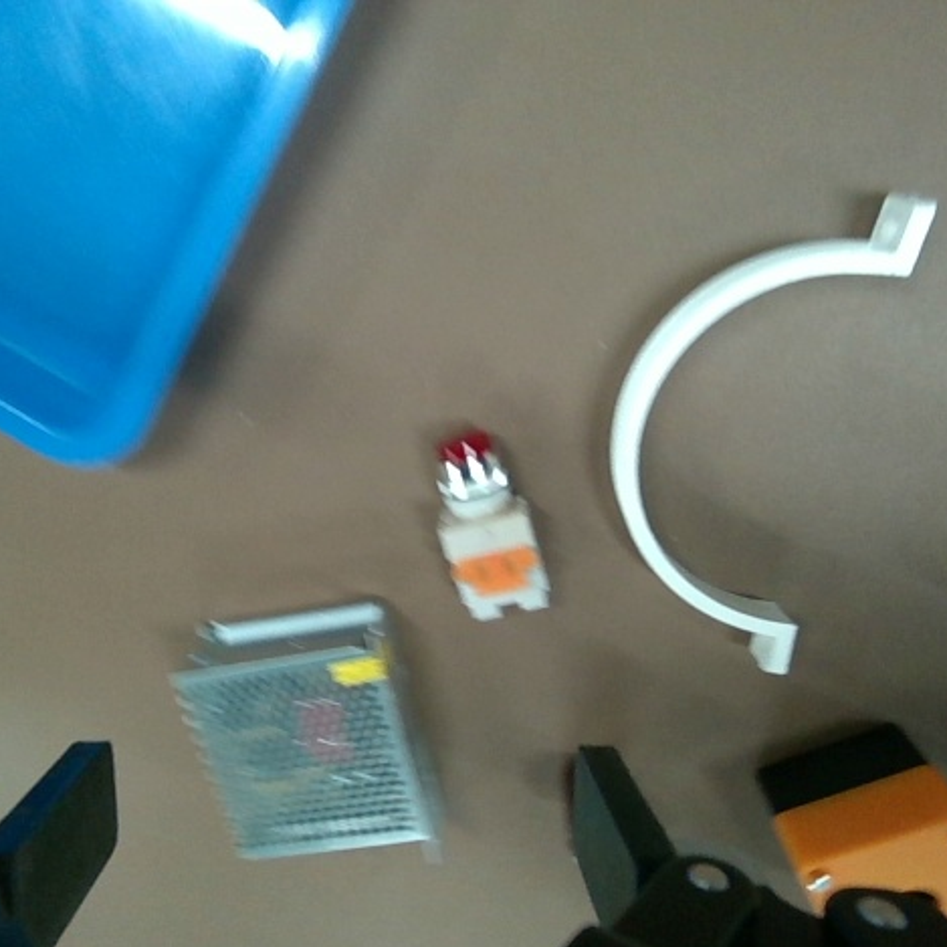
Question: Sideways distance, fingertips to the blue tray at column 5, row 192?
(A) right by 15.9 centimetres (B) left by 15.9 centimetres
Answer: (B) left by 15.9 centimetres

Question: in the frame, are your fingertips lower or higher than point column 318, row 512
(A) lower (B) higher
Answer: (A) lower

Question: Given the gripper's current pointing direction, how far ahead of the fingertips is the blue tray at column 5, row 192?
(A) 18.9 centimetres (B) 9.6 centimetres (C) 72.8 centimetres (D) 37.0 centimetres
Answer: (A) 18.9 centimetres

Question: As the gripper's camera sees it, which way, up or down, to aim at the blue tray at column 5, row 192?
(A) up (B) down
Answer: (A) up

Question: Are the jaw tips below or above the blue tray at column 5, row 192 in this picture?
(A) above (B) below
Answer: (B) below

